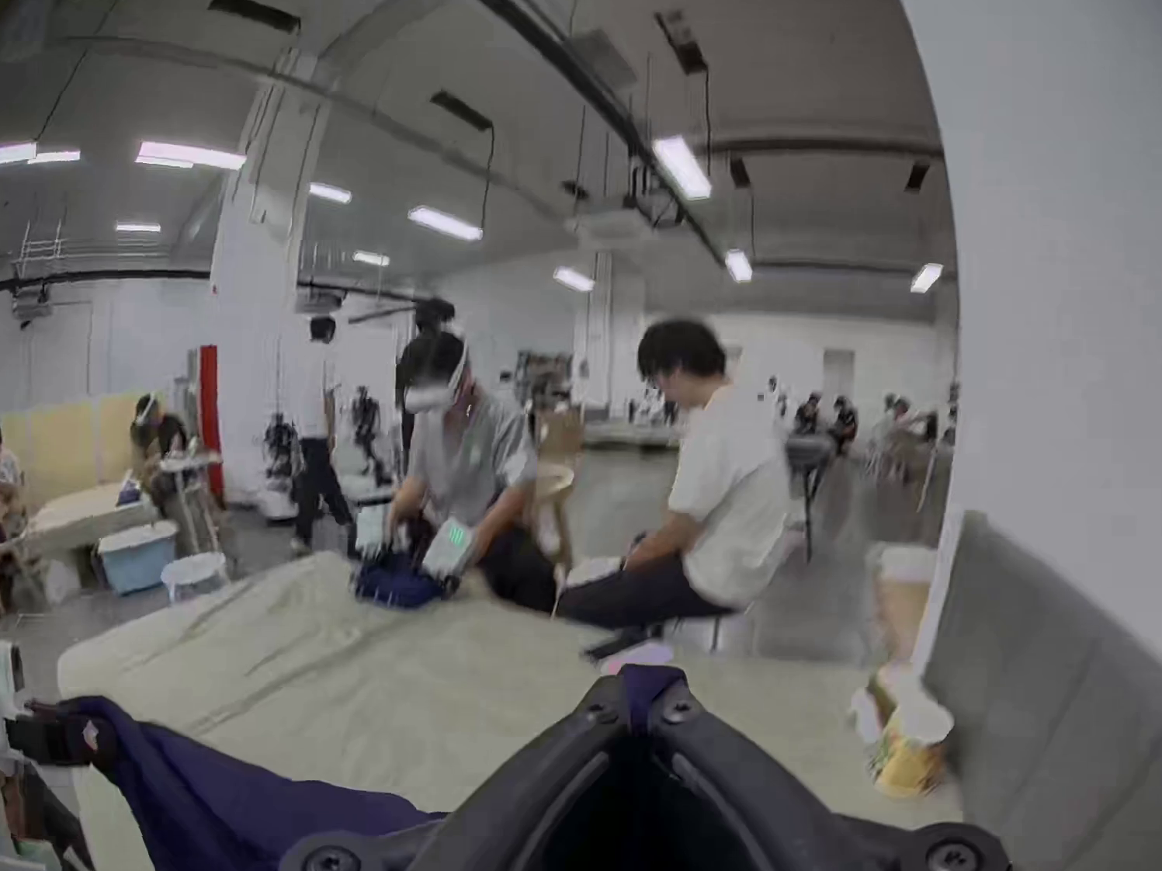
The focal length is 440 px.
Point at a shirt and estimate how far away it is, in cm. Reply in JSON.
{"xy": [730, 486], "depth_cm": 102.9}
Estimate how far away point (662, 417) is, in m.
9.030
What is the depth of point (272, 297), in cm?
315.9
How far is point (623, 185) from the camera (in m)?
7.131
